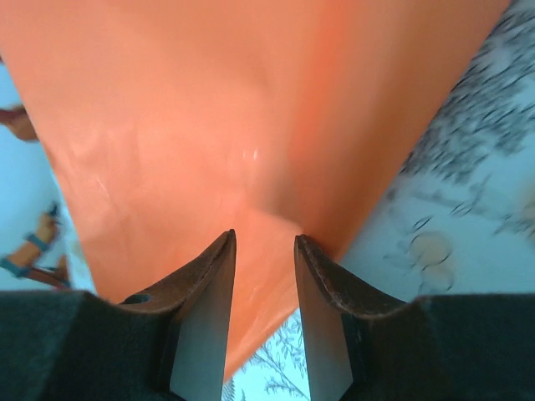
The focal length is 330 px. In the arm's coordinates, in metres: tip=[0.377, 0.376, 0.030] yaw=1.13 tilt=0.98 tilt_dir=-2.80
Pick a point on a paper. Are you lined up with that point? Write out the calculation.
Paper: at (263, 267)
Going straight down, the gripper lands at: (284, 235)
Offset right in the image ≈ -0.016 m
Offset up in the image ≈ -0.024 m
Image right, in the arm's axes = (cos(yaw), sin(yaw)) = (cos(1.13), sin(1.13)) = (0.427, 0.904)
Image up, in the arm's axes = (-sin(yaw), cos(yaw)) = (-0.904, 0.427)
Move = offset right × image right + offset up × image up = -0.016 × (0.427, 0.904) + (-0.024) × (-0.904, 0.427) = (0.015, -0.025) m
New position = tip + move = (0.377, 0.376) + (0.015, -0.025) = (0.392, 0.351) m
Distance to move = √(0.015² + (-0.025)²) = 0.029 m
Lined up (within 0.02 m)? 0.029 ≥ 0.02, so no
